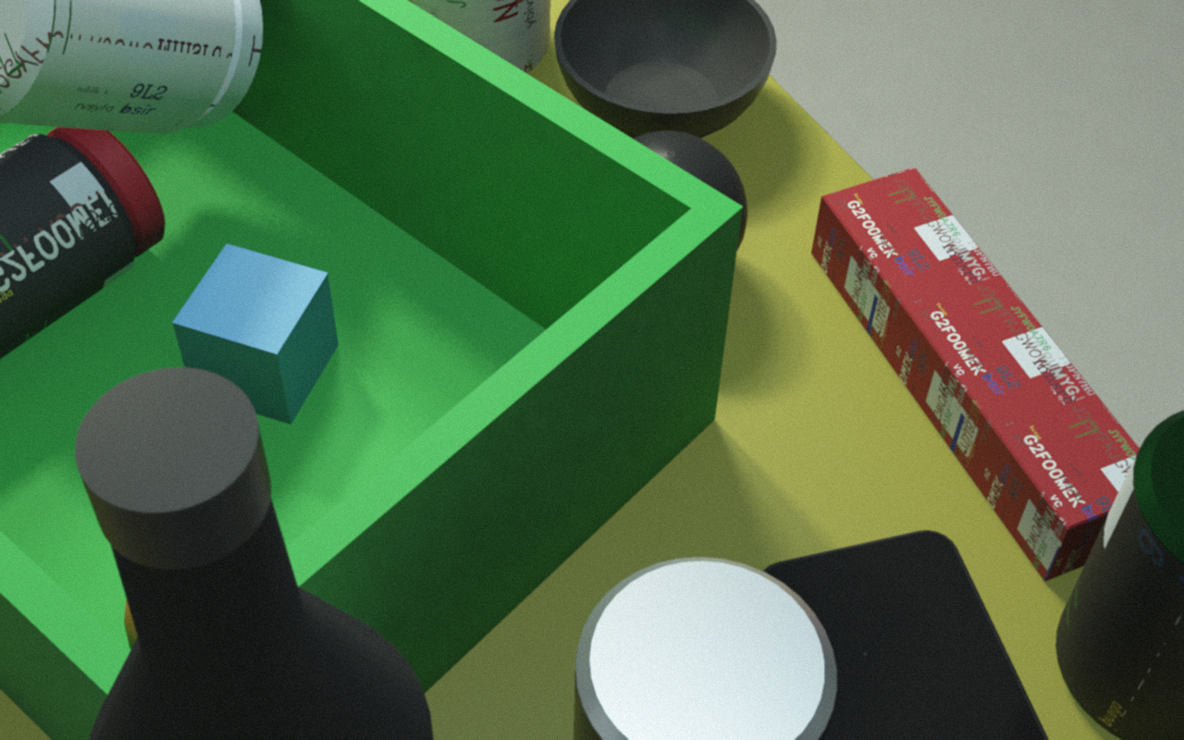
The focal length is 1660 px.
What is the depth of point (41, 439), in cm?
64.2
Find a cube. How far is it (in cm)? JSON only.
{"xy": [260, 328], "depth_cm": 62.3}
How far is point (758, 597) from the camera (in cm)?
48.0
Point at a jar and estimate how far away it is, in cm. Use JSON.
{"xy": [67, 225], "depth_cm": 64.0}
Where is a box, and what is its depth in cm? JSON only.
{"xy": [977, 365], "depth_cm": 63.2}
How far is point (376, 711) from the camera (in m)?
0.345
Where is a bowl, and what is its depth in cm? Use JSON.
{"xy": [665, 61], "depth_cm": 78.7}
